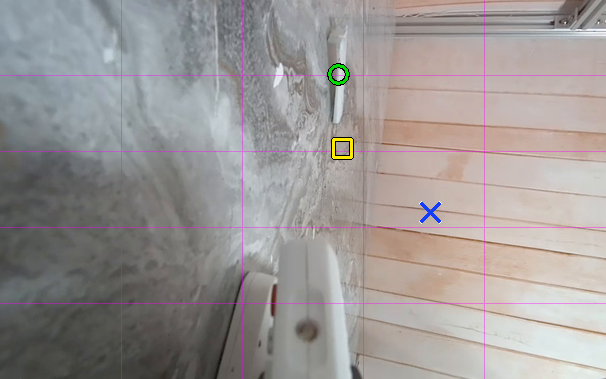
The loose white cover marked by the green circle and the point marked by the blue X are six hundred twenty-six millimetres apart.
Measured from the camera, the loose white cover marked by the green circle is two hundred twenty-eight millimetres away.
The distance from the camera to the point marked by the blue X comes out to seven hundred seventy-nine millimetres.
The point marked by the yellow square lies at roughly three hundred six millimetres from the camera.
